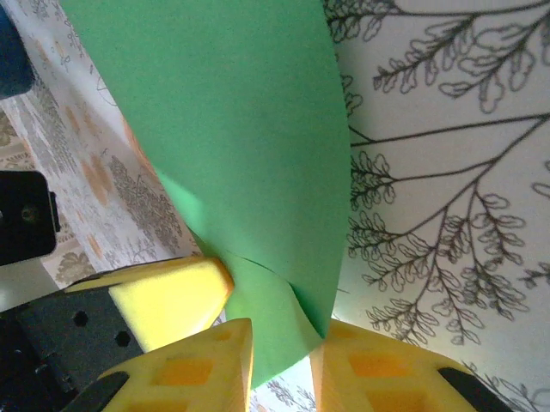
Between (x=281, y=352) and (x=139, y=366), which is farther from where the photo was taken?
(x=281, y=352)

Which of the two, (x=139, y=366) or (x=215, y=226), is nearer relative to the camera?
(x=139, y=366)

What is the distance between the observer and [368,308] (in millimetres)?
87

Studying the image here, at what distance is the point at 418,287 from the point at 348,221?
0.068 ft

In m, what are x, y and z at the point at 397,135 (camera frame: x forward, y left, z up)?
(0.060, -0.021, 0.013)

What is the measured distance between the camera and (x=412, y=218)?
0.065 meters

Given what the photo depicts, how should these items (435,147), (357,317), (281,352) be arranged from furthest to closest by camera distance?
(281,352)
(357,317)
(435,147)

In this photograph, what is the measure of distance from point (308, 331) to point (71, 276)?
2.127 feet

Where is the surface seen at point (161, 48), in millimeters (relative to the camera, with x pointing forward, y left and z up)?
(93, 32, 44)

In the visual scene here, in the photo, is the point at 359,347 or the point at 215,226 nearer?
the point at 359,347

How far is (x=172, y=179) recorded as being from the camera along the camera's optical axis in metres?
0.127

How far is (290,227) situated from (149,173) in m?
0.102

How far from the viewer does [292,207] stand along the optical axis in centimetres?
8.5

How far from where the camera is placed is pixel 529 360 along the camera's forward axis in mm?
60

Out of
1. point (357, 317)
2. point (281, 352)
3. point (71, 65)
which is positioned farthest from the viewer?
point (71, 65)

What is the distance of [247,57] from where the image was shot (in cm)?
7.2

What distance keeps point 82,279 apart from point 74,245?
54.4 cm

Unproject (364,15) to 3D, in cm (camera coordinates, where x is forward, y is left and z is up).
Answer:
(5.5, -1.4, 3.1)

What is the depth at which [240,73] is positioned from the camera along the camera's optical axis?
3.01 inches

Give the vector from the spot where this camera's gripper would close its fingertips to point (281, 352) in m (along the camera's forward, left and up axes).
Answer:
(0.023, 0.000, -0.016)

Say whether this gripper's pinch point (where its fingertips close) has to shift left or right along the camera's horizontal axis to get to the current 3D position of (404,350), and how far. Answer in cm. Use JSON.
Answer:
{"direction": "right", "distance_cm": 2.5}

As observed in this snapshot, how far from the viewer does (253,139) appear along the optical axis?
3.28 inches

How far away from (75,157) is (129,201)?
4.15 inches

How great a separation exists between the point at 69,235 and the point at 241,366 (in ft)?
2.181

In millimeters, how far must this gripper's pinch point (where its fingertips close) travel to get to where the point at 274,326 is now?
23

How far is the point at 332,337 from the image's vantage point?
7.7 centimetres

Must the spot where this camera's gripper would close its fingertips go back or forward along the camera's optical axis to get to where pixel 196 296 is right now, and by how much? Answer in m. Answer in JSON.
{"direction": "forward", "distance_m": 0.034}
